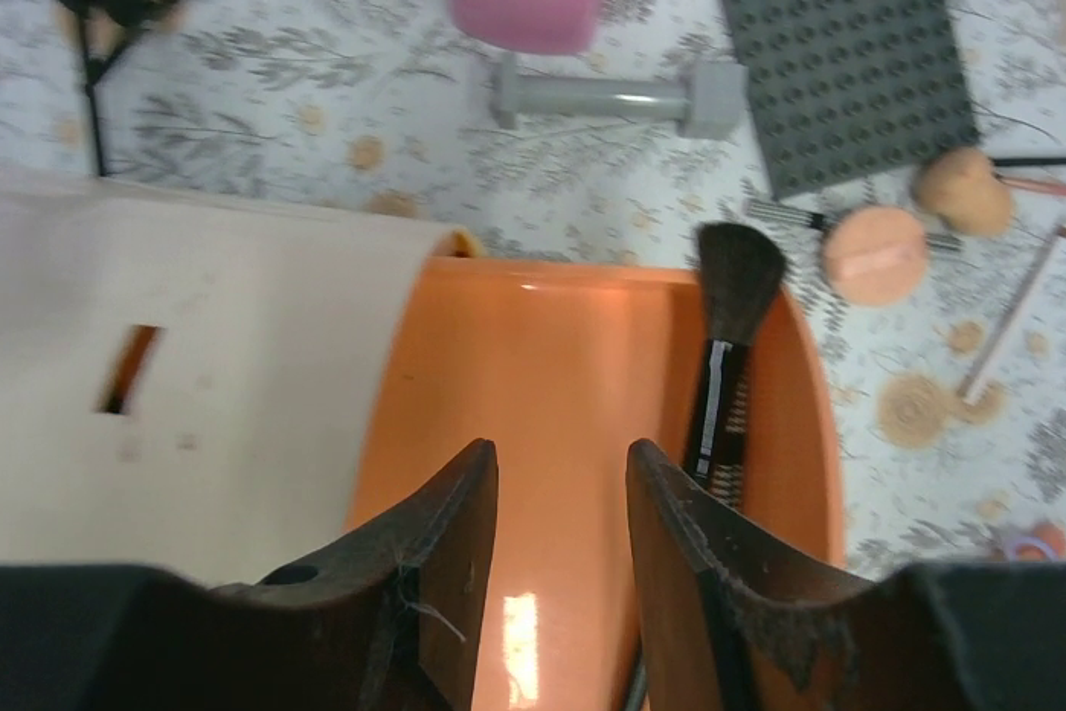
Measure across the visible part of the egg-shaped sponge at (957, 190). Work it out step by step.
Real size: about 5.6 cm
Endpoints: (935, 157), (988, 237)
Size in pixels = sqrt((988 - 935)^2 + (237 - 157)^2) = 96 px
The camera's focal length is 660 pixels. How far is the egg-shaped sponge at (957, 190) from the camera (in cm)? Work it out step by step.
Distance = focal length * real size / size in pixels = 660 * 5.6 / 96 = 38.5 cm
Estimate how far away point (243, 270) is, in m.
0.16
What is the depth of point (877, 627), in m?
0.04
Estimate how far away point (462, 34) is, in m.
0.38
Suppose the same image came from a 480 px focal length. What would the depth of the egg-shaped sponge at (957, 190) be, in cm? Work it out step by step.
Distance = focal length * real size / size in pixels = 480 * 5.6 / 96 = 28.0 cm
